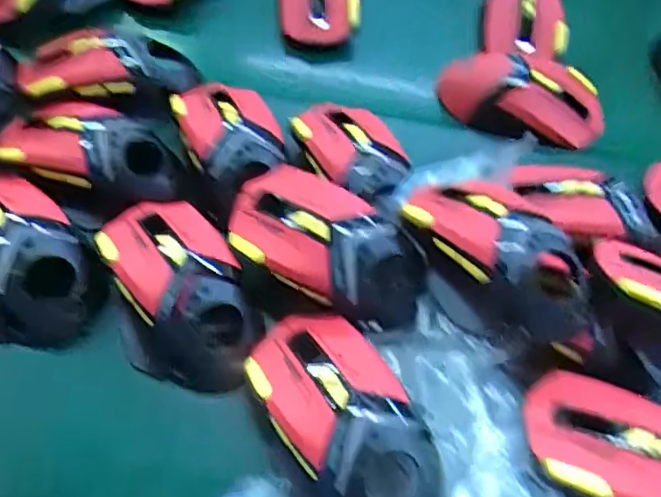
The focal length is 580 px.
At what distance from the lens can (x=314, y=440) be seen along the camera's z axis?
0.263 m

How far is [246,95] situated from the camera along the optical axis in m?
0.415

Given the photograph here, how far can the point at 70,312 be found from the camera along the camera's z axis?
319 millimetres

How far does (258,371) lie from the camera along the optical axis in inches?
11.54

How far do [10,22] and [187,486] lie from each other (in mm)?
403

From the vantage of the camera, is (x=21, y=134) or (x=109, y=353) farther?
(x=21, y=134)

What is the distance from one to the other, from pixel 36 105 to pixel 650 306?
396 millimetres

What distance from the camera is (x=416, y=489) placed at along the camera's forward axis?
0.264 metres

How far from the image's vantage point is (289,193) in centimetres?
33.4

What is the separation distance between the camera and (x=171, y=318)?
0.305 m

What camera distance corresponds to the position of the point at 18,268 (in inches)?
12.43

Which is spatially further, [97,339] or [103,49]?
[103,49]

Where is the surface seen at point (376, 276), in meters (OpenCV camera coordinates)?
(0.024, 0.015, 0.309)

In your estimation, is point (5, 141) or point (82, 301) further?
point (5, 141)

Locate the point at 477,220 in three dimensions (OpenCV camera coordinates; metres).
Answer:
(0.077, -0.014, 0.305)

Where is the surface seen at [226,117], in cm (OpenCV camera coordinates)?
(-6.8, -8.6, 38.3)

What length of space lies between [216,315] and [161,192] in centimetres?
10.5

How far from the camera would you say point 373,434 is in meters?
0.261

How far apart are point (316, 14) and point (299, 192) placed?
0.996 feet

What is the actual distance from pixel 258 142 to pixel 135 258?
0.351ft

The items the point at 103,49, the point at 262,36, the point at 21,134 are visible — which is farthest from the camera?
the point at 262,36

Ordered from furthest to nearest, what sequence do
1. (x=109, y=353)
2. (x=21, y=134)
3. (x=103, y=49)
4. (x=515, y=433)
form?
(x=103, y=49) → (x=21, y=134) → (x=109, y=353) → (x=515, y=433)
